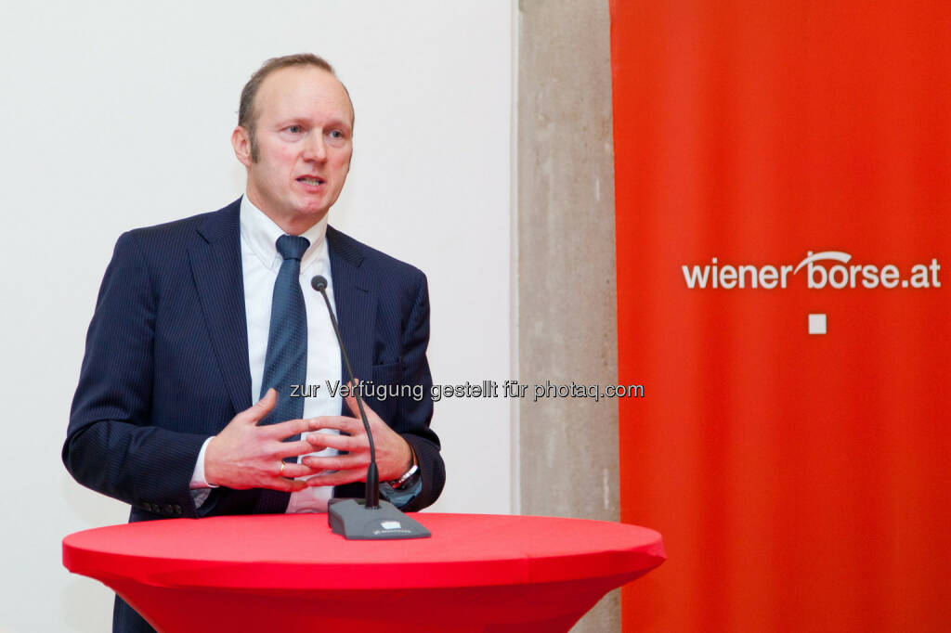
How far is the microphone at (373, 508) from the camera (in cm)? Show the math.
Edge pixels: (313, 276), (420, 539)
Real span across the line of sight: about 30.7 cm
Span in pixels = sqrt((420 - 313)^2 + (539 - 276)^2) = 284 px
Focal length: about 2980 px
Distance from the camera = focal length * real span / span in pixels = 2980 * 30.7 / 284 = 322.1 cm
